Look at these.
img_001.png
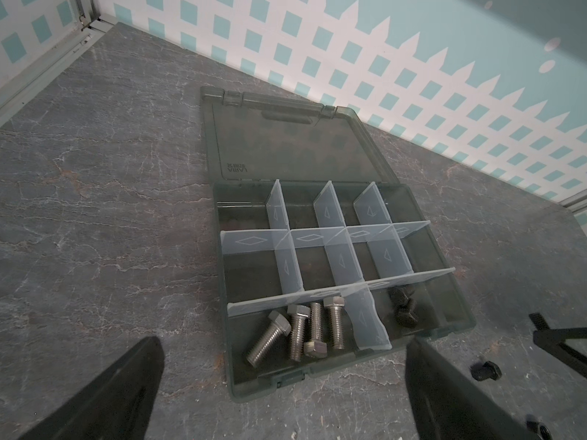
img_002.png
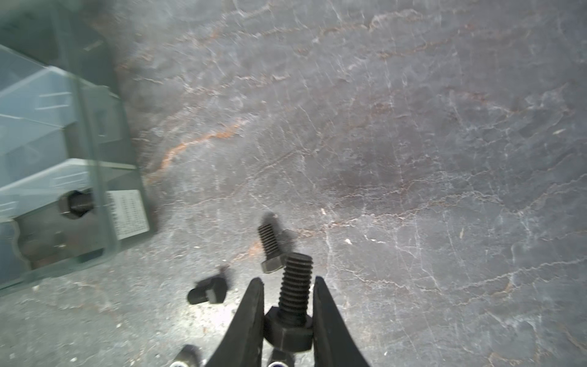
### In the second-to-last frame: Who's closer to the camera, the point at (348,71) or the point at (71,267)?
The nearer one is the point at (71,267).

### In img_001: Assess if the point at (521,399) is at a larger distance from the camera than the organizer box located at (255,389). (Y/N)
Y

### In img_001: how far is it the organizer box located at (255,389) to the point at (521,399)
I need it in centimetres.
About 37.0 cm apart.

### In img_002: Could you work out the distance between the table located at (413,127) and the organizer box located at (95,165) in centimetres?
About 24.3 cm.

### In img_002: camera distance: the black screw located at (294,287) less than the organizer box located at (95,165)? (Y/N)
Y

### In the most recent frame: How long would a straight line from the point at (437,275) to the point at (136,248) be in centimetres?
The distance is about 26.0 cm.

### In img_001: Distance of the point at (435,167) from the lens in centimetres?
It's 54.2 cm away.

